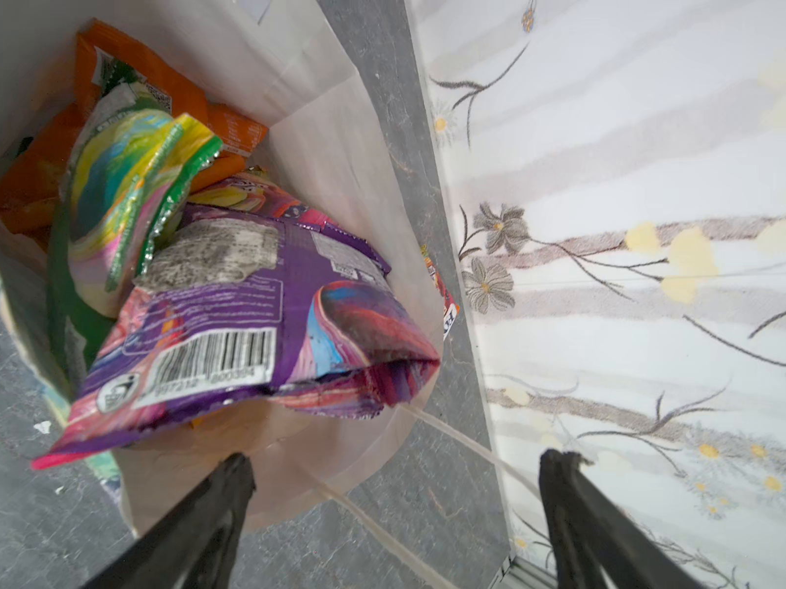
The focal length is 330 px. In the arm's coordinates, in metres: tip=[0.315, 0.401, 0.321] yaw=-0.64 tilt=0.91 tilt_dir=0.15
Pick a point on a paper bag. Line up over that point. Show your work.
Paper bag: pixel (273, 66)
Spot straight below the gripper: (179, 373)
Gap right in the picture ≈ 0.001 m
Gap up in the picture ≈ 0.185 m
Picture right, in the arm's axes = (cos(yaw), sin(yaw)) = (cos(-0.64), sin(-0.64)) = (0.802, -0.597)
Picture up, in the arm's axes = (-sin(yaw), cos(yaw)) = (0.597, 0.802)
Move = gap right × picture right + gap up × picture up = 0.001 × (0.802, -0.597) + 0.185 × (0.597, 0.802) = (0.111, 0.148) m
Target = tip + move = (0.315, 0.401) + (0.111, 0.148) = (0.426, 0.549) m
Length of the move = √(0.111² + 0.148²) = 0.185 m
Lined up to begin with (within 0.02 m)? 0.185 ≥ 0.02, so no
